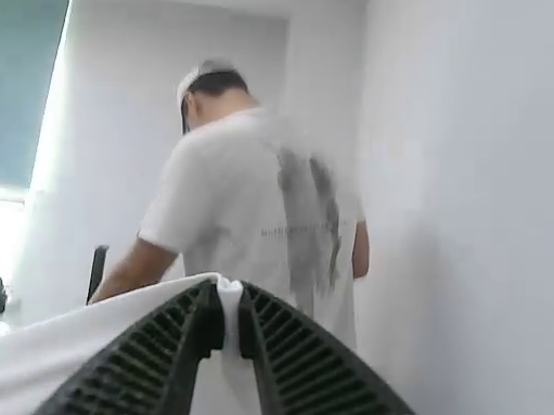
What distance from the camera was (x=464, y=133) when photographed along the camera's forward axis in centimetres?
123.7

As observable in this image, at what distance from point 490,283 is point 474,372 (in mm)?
195

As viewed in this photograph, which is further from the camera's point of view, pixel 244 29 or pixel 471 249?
pixel 244 29

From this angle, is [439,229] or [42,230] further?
[42,230]

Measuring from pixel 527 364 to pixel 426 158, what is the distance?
2.139 feet

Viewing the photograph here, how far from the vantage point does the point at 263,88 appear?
2411 millimetres

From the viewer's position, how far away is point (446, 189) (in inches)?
50.79

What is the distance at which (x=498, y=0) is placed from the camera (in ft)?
3.845

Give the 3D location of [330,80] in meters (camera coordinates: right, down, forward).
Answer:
(0.240, -0.575, 2.242)

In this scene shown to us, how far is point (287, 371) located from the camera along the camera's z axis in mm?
94

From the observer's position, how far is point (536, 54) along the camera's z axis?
1014 mm

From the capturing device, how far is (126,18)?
2.472 meters

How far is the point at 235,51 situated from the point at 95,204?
1015 millimetres

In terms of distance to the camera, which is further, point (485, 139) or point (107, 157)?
point (107, 157)

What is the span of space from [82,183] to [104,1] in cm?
95.4

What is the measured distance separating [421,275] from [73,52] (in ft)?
6.525

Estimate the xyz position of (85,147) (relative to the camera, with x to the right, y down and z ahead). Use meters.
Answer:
(-0.913, -0.284, 2.319)

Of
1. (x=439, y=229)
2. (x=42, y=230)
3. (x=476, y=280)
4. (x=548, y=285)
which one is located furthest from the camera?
(x=42, y=230)

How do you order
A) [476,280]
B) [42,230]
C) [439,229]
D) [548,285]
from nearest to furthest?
[548,285], [476,280], [439,229], [42,230]

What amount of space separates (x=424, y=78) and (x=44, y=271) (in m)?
1.789

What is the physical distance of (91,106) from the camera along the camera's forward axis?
235.9cm

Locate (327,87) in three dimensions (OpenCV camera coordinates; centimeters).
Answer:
(23.0, -54.4, 223.7)

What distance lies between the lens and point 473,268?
112.9cm
